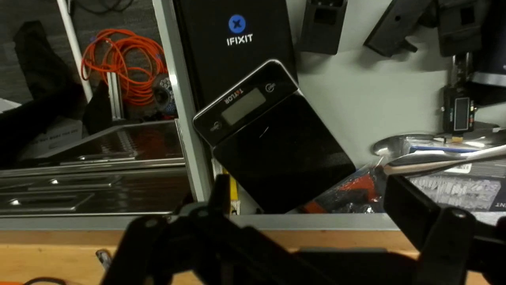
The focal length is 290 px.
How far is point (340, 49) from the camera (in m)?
0.37
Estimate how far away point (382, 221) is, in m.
0.34
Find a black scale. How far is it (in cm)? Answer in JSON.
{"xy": [285, 146], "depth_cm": 38.8}
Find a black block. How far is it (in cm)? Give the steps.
Pixel: (321, 30)
Edge pixels: (303, 21), (341, 29)
Size in pixels = √((341 − 303)² + (29 − 21)²) = 39 px
Physical size ≈ 4.4 cm
Depth = focal length × physical size / size in pixels = 290 × 4.4 / 39 = 32.7 cm
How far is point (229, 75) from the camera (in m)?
0.38
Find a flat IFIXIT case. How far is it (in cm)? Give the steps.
Pixel: (237, 52)
Edge pixels: (184, 55), (290, 33)
Size in pixels = √((290 − 184)² + (55 − 33)²) = 108 px
Physical size ≈ 14.0 cm
Depth = focal length × physical size / size in pixels = 290 × 14.0 / 108 = 37.6 cm
